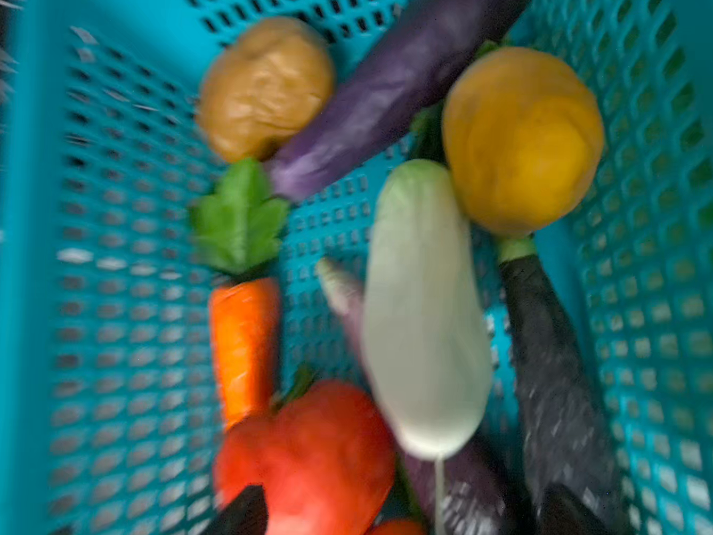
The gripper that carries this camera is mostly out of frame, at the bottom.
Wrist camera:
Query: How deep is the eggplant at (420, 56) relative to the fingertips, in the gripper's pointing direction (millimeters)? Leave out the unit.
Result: 136
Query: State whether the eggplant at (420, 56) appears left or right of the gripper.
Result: right
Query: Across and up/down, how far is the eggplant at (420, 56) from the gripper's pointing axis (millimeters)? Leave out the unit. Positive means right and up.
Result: (10, 108)
